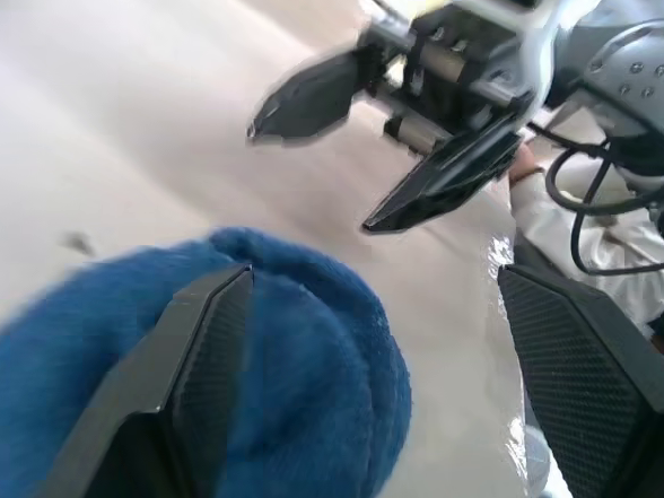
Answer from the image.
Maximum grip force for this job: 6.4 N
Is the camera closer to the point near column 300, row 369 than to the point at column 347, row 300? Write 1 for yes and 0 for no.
1
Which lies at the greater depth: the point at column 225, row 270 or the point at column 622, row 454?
the point at column 225, row 270
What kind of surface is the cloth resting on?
A pale, beige tabletop
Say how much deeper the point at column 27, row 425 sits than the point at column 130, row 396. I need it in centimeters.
~2.4 cm
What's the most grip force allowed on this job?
The maximum grip force for this job is 6.4 N.
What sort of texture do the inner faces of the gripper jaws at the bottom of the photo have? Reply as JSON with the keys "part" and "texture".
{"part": "gripper jaws", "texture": "ridged"}
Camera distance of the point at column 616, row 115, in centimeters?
~22.3 cm
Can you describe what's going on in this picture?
A blue, soft-looking piece of fabric lies on a pale surface, close to the dark gripper jaws at the bottom of the view. Another robot gripper with two black fingers reaches in from the upper right, with black cables looping beside it. Part of a person in light clothing is visible behind it at the right edge.
